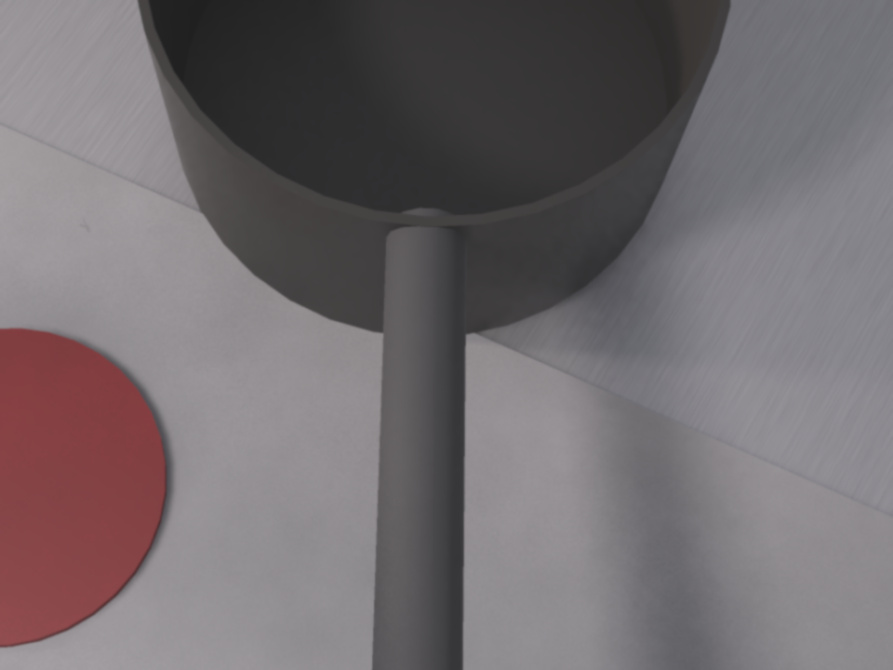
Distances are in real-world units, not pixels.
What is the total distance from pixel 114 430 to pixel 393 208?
113 millimetres

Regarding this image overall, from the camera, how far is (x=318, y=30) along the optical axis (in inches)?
25.04

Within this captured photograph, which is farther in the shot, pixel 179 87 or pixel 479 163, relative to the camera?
pixel 479 163

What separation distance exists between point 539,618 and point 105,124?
0.701ft

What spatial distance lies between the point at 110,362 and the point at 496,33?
0.168m

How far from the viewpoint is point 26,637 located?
1.851 ft

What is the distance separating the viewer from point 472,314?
587 mm

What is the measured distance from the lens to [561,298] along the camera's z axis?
607 mm

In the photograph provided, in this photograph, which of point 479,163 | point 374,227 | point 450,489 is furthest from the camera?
point 479,163

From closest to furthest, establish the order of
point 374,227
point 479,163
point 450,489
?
point 450,489
point 374,227
point 479,163

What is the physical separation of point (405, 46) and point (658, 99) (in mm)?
85

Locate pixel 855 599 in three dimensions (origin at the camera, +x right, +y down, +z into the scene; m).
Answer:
(0.124, 0.080, 0.582)

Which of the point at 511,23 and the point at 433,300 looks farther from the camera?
the point at 511,23

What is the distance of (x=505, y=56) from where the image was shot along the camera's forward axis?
2.085 feet

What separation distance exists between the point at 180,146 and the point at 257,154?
4.4 cm

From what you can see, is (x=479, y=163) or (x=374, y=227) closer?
(x=374, y=227)

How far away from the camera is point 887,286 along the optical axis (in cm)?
61.9

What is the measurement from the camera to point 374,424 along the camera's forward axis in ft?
1.951

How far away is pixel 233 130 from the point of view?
0.622 meters

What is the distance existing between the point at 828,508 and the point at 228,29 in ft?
0.815

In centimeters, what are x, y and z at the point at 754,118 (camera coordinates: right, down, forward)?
(10.2, -7.2, 63.7)

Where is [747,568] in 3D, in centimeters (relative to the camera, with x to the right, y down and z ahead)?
(9.1, 7.1, 58.4)

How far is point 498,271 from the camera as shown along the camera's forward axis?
55.5 cm
